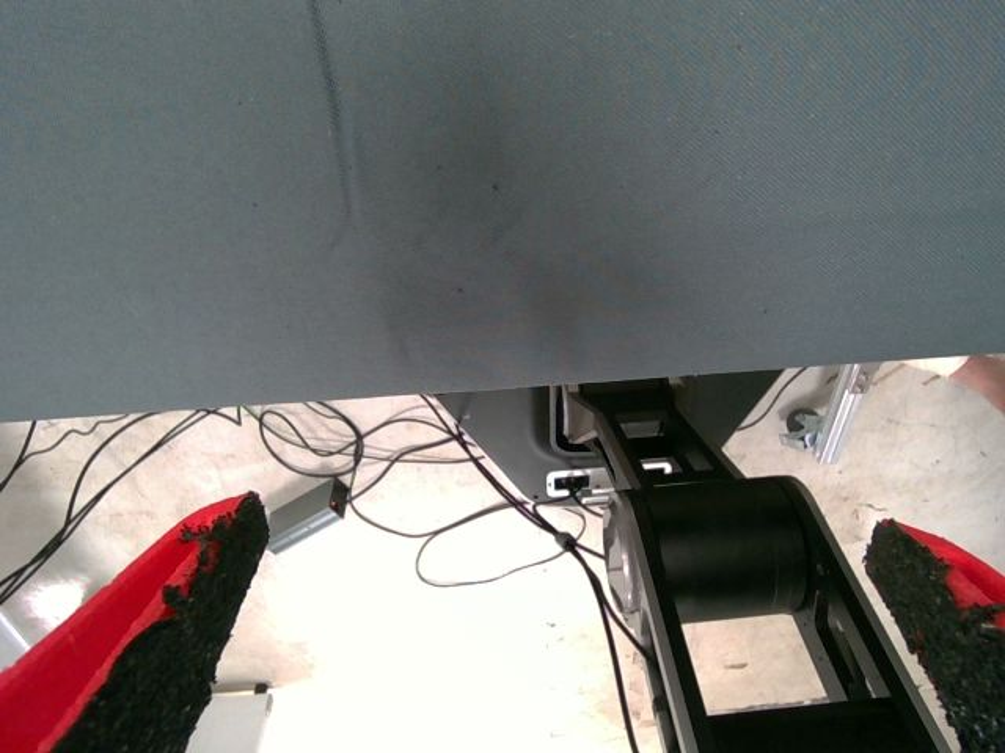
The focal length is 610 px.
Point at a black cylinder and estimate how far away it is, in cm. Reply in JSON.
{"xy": [730, 534], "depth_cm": 50.3}
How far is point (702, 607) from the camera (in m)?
0.500
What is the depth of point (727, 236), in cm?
20.7
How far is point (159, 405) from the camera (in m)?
0.223
